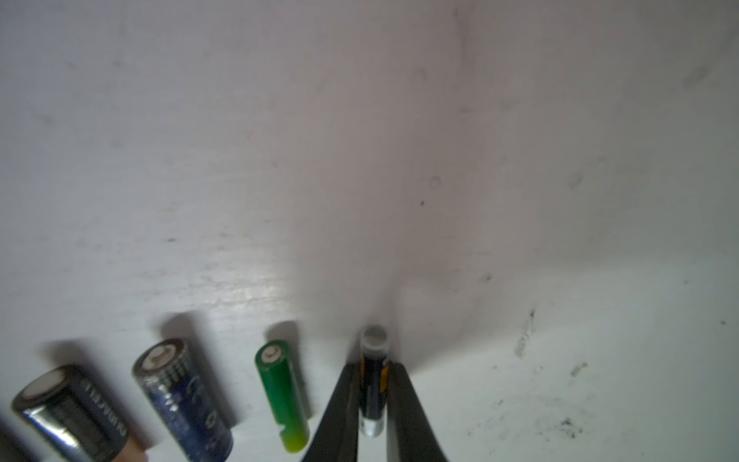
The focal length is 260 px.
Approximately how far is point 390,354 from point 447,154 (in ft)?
0.21

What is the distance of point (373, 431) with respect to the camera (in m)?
0.10

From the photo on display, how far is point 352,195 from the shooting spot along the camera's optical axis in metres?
0.07

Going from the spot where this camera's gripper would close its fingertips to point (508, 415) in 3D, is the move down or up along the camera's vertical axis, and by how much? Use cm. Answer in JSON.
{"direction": "down", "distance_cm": 2.4}

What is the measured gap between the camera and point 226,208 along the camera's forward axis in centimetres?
6.6

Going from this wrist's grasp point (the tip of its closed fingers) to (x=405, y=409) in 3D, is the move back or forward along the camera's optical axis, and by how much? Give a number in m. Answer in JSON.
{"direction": "back", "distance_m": 0.025}

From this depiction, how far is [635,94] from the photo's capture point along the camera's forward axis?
0.206 feet

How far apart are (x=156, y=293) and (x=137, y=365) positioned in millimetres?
20

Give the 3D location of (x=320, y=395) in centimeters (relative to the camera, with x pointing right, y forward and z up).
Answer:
(-1.8, 9.7, -5.8)

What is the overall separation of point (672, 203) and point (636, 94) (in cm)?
3.6

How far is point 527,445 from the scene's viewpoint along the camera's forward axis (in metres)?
0.12

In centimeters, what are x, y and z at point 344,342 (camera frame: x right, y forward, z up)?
(-0.8, 8.7, -3.5)

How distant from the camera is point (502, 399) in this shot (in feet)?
0.35

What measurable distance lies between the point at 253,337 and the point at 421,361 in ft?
0.19

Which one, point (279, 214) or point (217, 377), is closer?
point (279, 214)

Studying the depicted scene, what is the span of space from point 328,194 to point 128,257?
56 mm

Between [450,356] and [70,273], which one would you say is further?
[450,356]

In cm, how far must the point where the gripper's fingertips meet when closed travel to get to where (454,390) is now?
3.5

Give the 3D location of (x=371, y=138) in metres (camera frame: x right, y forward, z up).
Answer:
(0.001, 0.062, 0.020)

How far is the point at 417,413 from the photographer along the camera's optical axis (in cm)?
6.9

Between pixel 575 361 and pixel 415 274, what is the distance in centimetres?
7.8

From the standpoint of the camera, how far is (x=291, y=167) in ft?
0.21

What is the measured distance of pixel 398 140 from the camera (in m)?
0.06

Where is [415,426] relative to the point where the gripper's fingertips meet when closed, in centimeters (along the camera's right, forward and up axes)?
(1.1, -3.0, 0.5)
